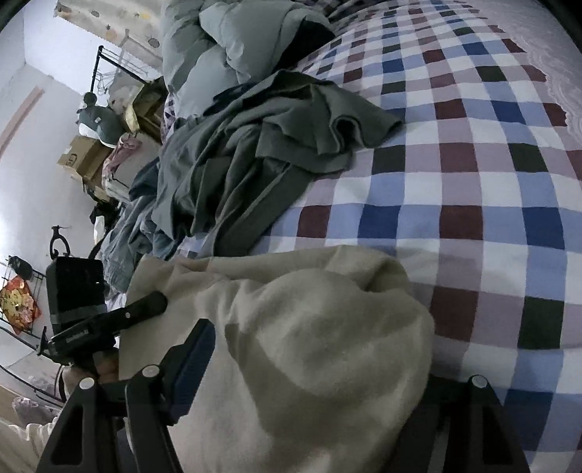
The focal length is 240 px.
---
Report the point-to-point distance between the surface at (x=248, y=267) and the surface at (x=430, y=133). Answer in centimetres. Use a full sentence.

The estimated distance from the surface at (x=430, y=133) to the surface at (x=248, y=267) is 15.5 centimeters.

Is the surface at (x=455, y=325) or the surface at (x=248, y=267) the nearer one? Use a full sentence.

From the camera's viewpoint, the closer of the surface at (x=455, y=325) and the surface at (x=248, y=267) is the surface at (x=455, y=325).

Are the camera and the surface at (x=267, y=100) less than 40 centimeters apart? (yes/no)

yes

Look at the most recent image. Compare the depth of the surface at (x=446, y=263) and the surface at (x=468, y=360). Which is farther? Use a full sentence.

Of the surface at (x=446, y=263) and the surface at (x=468, y=360), the one with the larger depth is the surface at (x=446, y=263).

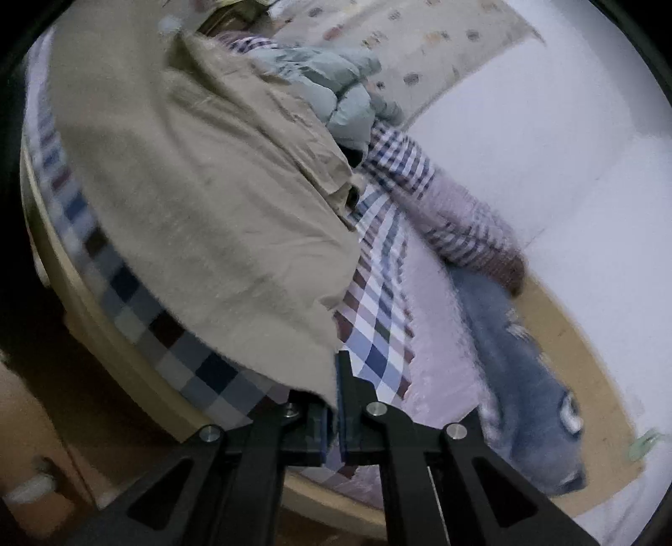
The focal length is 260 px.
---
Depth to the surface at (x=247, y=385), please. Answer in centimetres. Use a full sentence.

Measured from the camera, the surface at (x=247, y=385) is 17.5 centimeters away.

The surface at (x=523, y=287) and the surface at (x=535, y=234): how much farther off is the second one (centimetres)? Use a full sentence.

Relative to the surface at (x=523, y=287), the surface at (x=535, y=234) is further back by 24.6 centimeters.

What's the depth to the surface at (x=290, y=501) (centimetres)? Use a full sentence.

The surface at (x=290, y=501) lies at roughly 17.6 centimeters from the camera.

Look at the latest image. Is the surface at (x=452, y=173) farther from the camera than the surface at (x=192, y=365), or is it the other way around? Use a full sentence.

From the camera's viewpoint, the farther of the surface at (x=452, y=173) and the surface at (x=192, y=365) is the surface at (x=452, y=173).

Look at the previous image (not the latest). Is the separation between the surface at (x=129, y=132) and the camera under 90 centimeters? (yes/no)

no

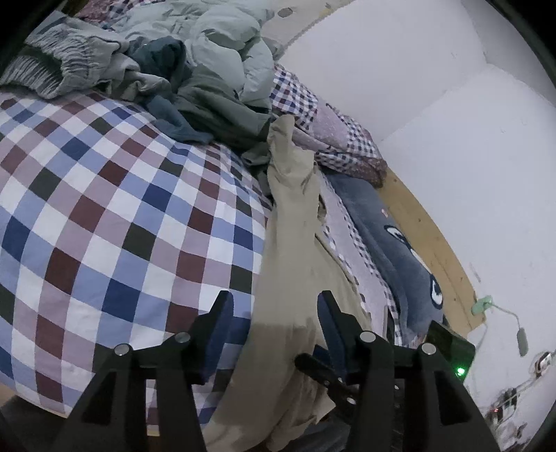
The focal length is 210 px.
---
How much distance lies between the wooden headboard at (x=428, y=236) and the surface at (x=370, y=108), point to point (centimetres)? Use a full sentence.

Measured point to point, the wooden headboard at (x=428, y=236) and the surface at (x=370, y=108) are 102.1 centimeters apart.

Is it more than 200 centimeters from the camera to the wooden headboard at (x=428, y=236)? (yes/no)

no

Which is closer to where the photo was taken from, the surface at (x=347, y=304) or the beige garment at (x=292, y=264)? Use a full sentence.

In the comparison between the surface at (x=347, y=304) and the beige garment at (x=292, y=264), the closer to the camera is the beige garment at (x=292, y=264).

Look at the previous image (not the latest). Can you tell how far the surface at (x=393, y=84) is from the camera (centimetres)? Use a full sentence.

The scene depth at the surface at (x=393, y=84) is 105.9 centimeters.

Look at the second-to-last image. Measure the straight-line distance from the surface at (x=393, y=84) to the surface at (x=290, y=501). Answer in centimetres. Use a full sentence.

The 3D distance between the surface at (x=393, y=84) and the surface at (x=290, y=501) comes to 164.5 centimeters.

